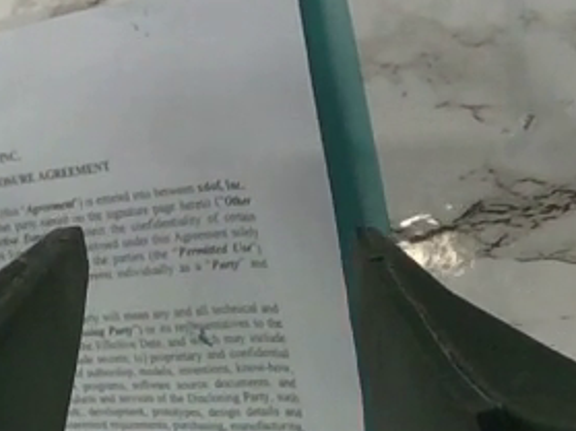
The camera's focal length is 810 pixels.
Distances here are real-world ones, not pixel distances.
1. I'm wondering how far the spot at [438, 73] is from the spot at [139, 46].
3.1 inches
2. how far away is the spot at [306, 25] from the camera in this shot
Roughly 7.6 inches from the viewpoint.
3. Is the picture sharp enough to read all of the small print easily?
No, the image is rather soft and blurry, so much of the small print is hard to read.
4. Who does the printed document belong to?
I can't tell from the photo who owns the document.
5. Please report the distance between the lens and the spot at [453, 242].
The spot at [453, 242] sits about 7.8 inches away.
6. what depth is the point @ [221, 250] at
8.7 inches.
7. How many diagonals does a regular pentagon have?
A regular pentagon has five diagonals.
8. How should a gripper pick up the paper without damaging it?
It should pinch the paper gently near an edge and lift slowly so that it doesn't crease or tear.
